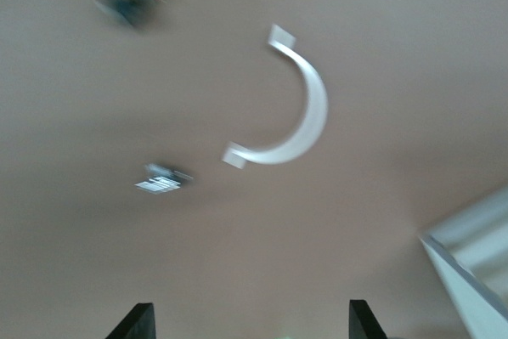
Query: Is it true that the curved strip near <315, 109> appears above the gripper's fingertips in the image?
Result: yes
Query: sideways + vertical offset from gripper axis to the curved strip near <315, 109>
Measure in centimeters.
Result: right 6.8 and up 14.2
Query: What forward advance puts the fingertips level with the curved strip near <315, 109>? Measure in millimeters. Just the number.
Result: 315
